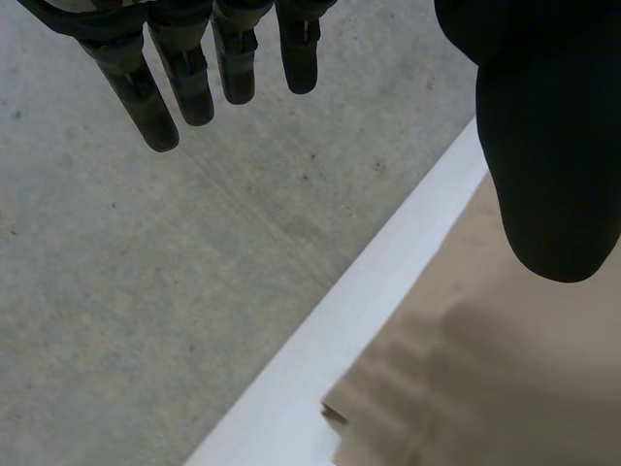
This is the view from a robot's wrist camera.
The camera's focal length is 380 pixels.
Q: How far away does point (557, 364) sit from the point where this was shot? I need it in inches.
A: Roughly 7.6 inches from the viewpoint.
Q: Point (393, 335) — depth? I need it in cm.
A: It's 32.5 centimeters away.
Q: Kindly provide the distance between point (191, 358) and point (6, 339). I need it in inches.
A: That's roughly 9.0 inches.
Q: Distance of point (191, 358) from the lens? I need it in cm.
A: The depth is 54.0 centimeters.
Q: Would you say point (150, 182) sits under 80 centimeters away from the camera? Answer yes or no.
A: Yes
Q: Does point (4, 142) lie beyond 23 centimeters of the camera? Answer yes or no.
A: Yes
